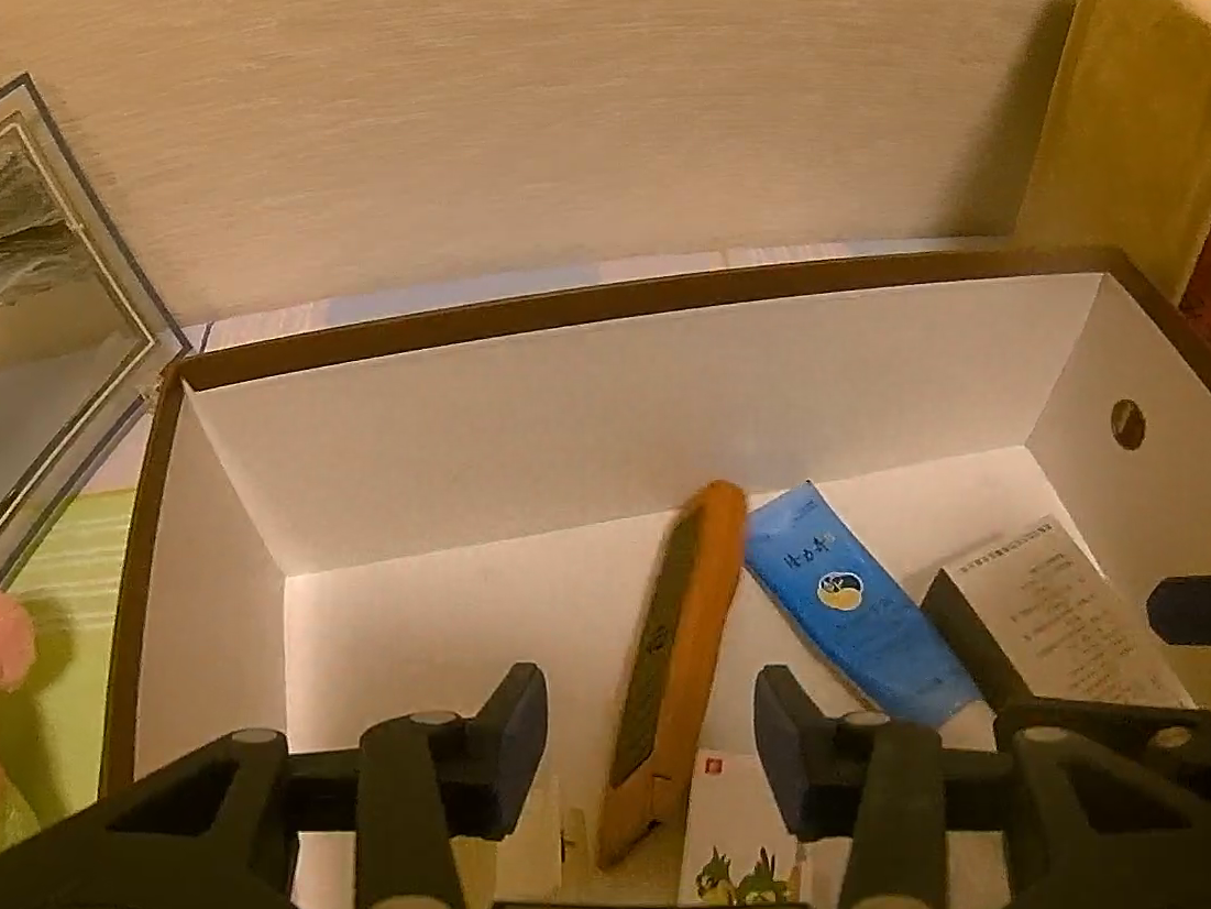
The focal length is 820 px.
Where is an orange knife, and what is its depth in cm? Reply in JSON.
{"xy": [674, 653], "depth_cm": 27.2}
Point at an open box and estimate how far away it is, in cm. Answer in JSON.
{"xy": [157, 488], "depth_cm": 19.6}
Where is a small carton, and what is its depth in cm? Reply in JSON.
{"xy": [742, 856], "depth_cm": 22.2}
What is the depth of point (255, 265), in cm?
39.3
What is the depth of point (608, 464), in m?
0.298
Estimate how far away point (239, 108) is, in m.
0.326
